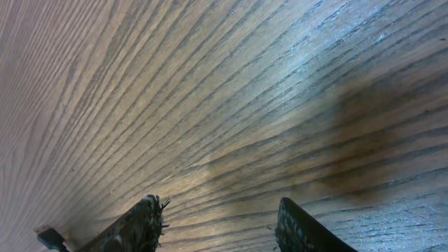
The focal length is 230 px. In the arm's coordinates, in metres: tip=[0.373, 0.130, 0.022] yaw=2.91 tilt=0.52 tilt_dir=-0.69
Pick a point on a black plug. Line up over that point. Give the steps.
Black plug: at (50, 238)
Where the gripper would land: (249, 178)
Error right in the image ≈ -0.230 m
Error up in the image ≈ -0.120 m
Image right, in the arm's axes = (cos(yaw), sin(yaw)) = (cos(2.91), sin(2.91)) = (-0.973, 0.230)
Image up, in the arm's axes = (-sin(yaw), cos(yaw)) = (-0.230, -0.973)
Move = error right · image right + error up · image up = -0.230 · (-0.973, 0.230) + (-0.120) · (-0.230, -0.973) = (0.251, 0.064) m
New position = tip + move = (0.373, 0.130) + (0.251, 0.064) = (0.624, 0.194) m
Length of the move = √(0.251² + 0.064²) = 0.259 m
Lined up before moving (within 0.02 m)? 0.259 ≥ 0.02, so no
